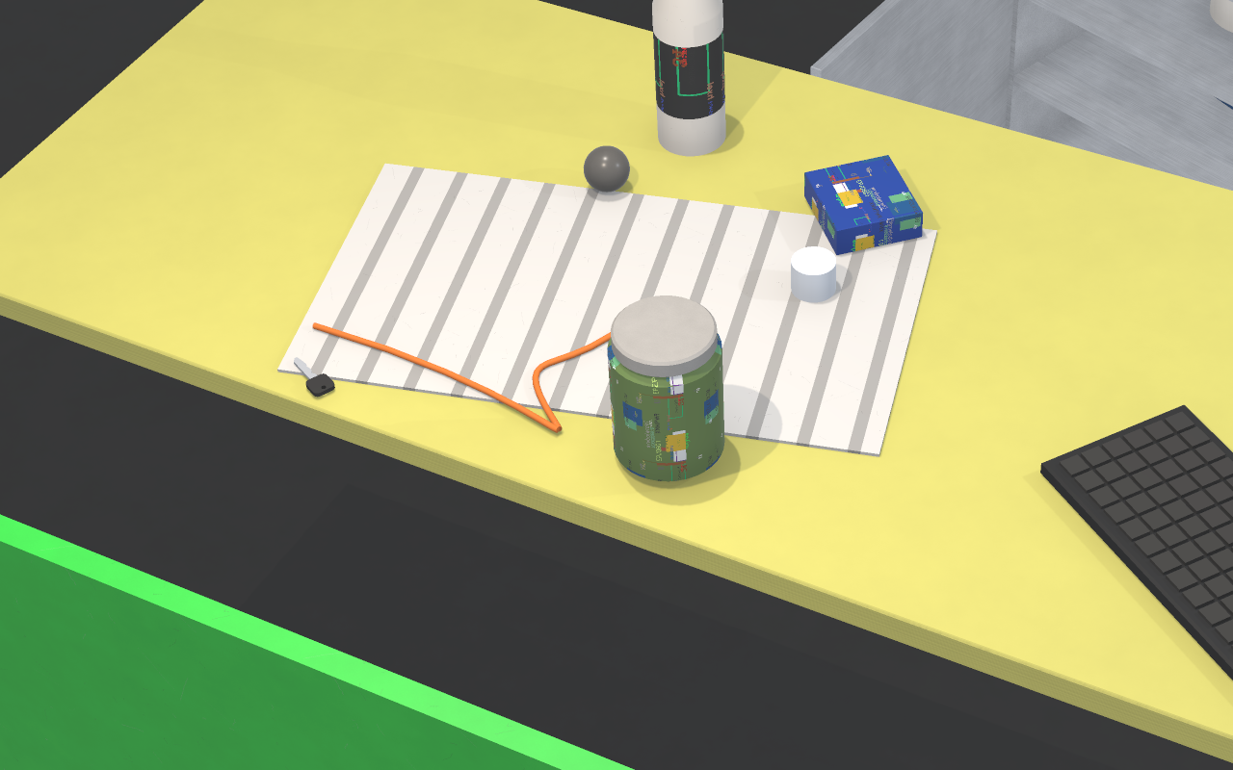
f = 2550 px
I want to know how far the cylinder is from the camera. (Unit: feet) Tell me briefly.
The distance between the lens and the cylinder is 6.7 ft.

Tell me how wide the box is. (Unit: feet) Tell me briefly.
The width across the box works out to 0.3 ft.

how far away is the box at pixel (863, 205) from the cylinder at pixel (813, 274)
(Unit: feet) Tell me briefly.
Between the cylinder at pixel (813, 274) and the box at pixel (863, 205), the distance is 0.3 ft.

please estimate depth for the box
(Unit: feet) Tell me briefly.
The box has a depth from the camera of 6.9 ft.

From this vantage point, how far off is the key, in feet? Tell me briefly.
The estimated depth of the key from the camera is 6.6 ft.

